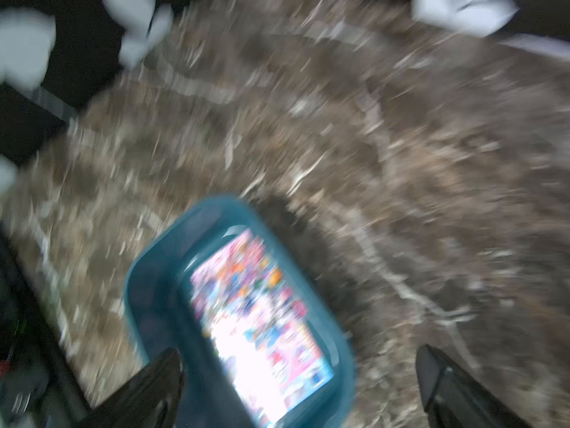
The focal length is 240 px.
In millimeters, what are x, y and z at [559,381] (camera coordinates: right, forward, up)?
(245, 195, -139)

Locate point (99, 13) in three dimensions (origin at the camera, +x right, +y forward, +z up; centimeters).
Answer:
(-35.0, 48.5, 35.4)

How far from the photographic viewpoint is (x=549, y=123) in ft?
0.893

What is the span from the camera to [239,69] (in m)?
0.444

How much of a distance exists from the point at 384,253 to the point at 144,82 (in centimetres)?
53.9

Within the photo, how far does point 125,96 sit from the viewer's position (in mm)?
500

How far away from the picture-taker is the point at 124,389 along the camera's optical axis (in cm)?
7.1

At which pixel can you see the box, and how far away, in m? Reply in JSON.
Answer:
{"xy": [156, 296], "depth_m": 0.297}

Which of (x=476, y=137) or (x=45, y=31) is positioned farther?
(x=45, y=31)

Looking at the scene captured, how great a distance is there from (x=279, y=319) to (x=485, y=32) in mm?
480

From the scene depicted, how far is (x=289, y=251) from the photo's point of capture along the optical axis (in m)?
0.301

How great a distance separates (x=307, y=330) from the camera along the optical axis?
262 mm

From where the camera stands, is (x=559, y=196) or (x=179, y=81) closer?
(x=559, y=196)

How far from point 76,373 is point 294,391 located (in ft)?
0.942

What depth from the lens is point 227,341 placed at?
28.1 centimetres

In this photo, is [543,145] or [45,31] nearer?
[543,145]

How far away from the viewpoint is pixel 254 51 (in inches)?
17.78

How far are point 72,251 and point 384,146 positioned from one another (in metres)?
0.492
